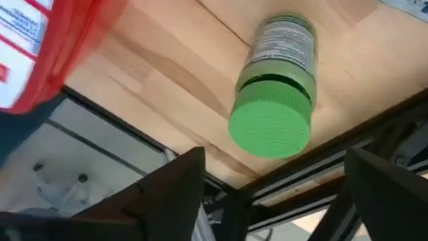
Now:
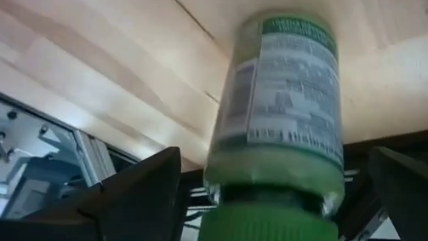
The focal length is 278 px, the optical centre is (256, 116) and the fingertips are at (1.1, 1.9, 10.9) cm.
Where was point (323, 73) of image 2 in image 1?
[298, 35]
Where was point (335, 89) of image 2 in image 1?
[308, 44]
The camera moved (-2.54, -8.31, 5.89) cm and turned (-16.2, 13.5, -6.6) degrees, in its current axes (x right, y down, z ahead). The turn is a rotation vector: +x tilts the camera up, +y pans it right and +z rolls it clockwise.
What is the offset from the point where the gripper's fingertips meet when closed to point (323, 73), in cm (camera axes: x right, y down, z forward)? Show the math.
Same point in image 1: (298, 35)
Lens distortion: small
With the camera's turn undone = (298, 35) rotated by (16.2, -13.5, 6.6) degrees = (248, -57)
Disparity in y = -57 - 73 = -130 px
Pixels from centre = -57 - 116 = -173 px
Depth = (focal length * move down - pixels from centre * move ahead) / disparity = (278 * (-8.31) - (-173) * 5.89) / (-130) = (-2310.18 - (-1018.97)) / (-130) = -1291.21 / (-130) = 9.9 cm
Right of the camera = (x - centre x) * depth / focal length = (323 - 256) * 9.9 / 278 = 2.4 cm
Down from the camera = (y - centre y) * depth / focal length = (73 - 116) * 9.9 / 278 = -1.5 cm
Offset = (right, down, depth) - fingertips = (2.4, -1.5, 9.9) - (1.1, 1.9, 10.9) = (1.3, -3.4, -1.0) cm
Is that point where the fingertips would close? no
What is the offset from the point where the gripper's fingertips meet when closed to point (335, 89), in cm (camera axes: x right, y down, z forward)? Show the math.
Same point in image 1: (308, 44)
Lens distortion: small
With the camera's turn undone = (308, 44) rotated by (16.2, -13.5, 6.6) degrees = (257, -43)
Disparity in y = -43 - 89 = -132 px
Pixels from centre = -43 - 116 = -159 px
Depth = (focal length * move down - pixels from centre * move ahead) / disparity = (278 * (-8.31) - (-159) * 5.89) / (-132) = (-2310.18 - (-936.51)) / (-132) = -1373.67 / (-132) = 10.4 cm
Right of the camera = (x - centre x) * depth / focal length = (335 - 256) * 10.4 / 278 = 3.0 cm
Down from the camera = (y - centre y) * depth / focal length = (89 - 116) * 10.4 / 278 = -1.0 cm
Offset = (right, down, depth) - fingertips = (3.0, -1.0, 10.4) - (1.1, 1.9, 10.9) = (1.9, -2.9, -0.5) cm
Is that point where the fingertips would close? no
